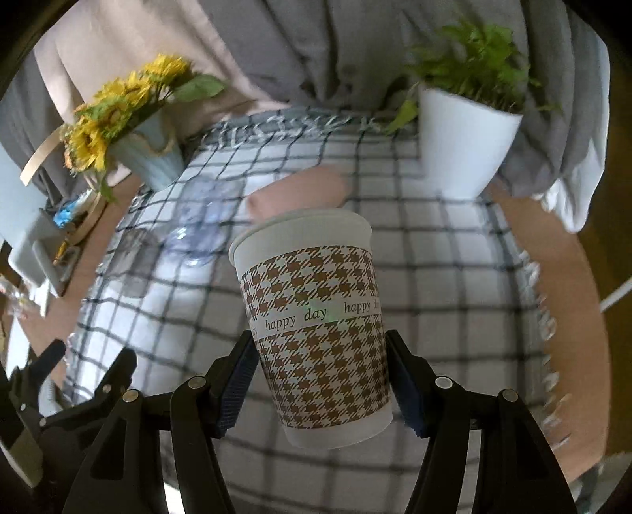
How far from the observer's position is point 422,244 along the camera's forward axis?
0.266 m

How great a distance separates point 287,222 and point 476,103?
24.4 centimetres

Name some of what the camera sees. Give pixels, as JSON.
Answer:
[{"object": "green plant", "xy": [484, 69]}]

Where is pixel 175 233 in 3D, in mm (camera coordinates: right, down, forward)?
(-187, -50, 275)

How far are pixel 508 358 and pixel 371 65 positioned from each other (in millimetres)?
432

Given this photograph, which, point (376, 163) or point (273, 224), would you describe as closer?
point (273, 224)

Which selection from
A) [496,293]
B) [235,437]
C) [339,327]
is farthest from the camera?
[496,293]

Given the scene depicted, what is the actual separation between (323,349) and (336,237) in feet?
0.132

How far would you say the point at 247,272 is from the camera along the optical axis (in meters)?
0.093

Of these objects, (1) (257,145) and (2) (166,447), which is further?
(1) (257,145)

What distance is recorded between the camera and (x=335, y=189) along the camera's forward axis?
0.900ft

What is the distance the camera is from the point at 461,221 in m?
0.276

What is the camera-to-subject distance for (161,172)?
0.380 m

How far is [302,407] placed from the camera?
8.1cm

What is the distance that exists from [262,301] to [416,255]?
21.7 centimetres

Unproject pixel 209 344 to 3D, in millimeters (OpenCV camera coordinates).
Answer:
(-119, 79, 237)

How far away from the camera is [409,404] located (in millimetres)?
74

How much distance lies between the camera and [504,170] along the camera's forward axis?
0.292m
